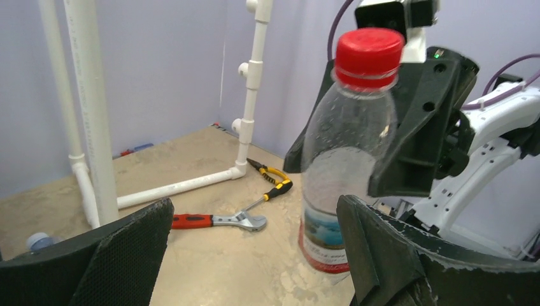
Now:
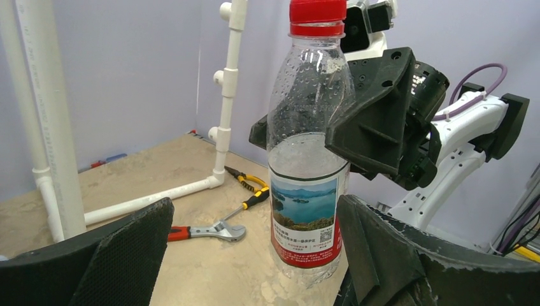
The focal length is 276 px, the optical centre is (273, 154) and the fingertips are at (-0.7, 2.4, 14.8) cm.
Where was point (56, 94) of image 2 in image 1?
[96, 81]
